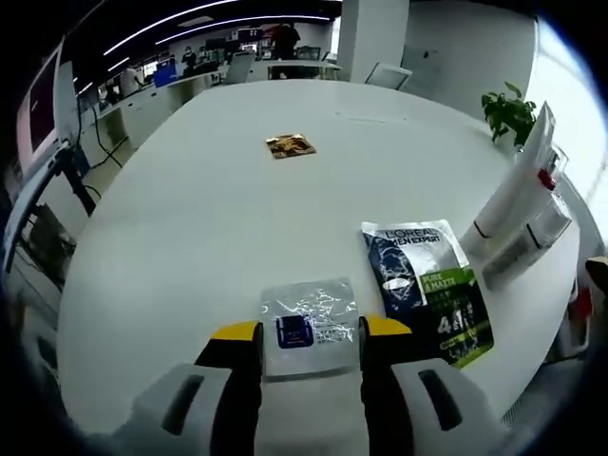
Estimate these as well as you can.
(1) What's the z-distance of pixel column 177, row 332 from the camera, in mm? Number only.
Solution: 117
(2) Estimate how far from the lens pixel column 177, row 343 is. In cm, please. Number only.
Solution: 11
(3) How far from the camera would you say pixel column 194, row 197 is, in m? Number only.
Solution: 0.21
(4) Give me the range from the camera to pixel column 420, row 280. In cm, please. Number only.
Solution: 15
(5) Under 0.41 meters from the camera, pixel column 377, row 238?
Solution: yes
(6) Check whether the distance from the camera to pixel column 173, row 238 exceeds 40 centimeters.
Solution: no
